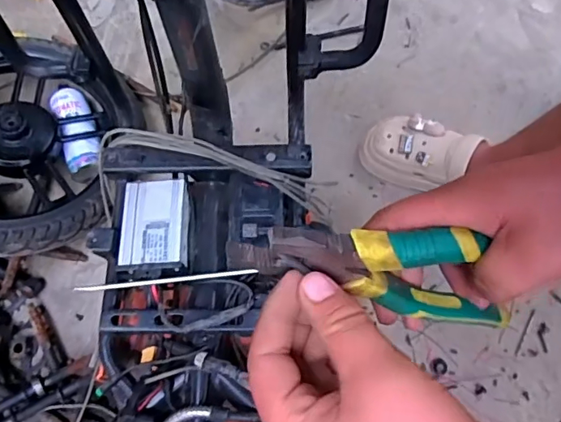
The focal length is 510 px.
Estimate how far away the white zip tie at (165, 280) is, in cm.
51.5
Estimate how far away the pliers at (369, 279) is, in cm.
27.1
